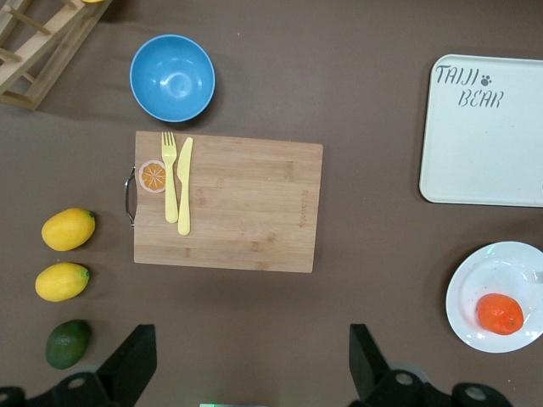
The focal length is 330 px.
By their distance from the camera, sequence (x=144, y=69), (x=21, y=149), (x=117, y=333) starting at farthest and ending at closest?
(x=117, y=333)
(x=21, y=149)
(x=144, y=69)

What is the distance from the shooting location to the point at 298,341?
64.6cm

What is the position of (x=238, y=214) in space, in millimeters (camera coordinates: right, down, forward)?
(-64, 14, 593)

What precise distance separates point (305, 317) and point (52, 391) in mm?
576

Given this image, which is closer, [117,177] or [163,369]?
[117,177]

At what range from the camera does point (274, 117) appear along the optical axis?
58.8 centimetres

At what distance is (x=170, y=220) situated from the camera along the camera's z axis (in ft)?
1.919

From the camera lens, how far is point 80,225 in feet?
1.821

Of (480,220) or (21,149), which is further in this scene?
(480,220)

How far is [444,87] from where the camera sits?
0.589 metres

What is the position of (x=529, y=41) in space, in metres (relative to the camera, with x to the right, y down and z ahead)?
(0.460, -0.299, 0.589)

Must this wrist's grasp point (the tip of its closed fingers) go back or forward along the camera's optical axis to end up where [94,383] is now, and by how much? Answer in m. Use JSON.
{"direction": "back", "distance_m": 0.061}

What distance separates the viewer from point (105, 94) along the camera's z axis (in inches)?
22.40

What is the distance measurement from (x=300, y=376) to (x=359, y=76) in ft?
1.926

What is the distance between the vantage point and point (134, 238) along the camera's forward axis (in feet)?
1.944

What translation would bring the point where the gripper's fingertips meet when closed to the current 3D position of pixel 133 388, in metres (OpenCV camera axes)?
(-0.045, 0.009, -0.037)

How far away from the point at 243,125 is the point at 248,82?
0.075m

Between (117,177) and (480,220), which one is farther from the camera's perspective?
(480,220)

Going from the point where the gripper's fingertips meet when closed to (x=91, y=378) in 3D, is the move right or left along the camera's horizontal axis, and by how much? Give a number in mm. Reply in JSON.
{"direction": "left", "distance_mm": 50}

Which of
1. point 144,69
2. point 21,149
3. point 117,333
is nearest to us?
point 144,69

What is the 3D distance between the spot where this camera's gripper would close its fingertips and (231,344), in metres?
0.525

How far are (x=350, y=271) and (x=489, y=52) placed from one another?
1.547 feet

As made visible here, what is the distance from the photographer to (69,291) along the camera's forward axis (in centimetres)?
56.7

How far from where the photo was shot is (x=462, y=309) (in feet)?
2.125

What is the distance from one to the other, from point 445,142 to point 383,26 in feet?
0.774

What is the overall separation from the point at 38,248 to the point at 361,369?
26.21 inches

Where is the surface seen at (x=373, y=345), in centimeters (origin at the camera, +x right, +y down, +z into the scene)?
(3.9, 5.4, 12.7)
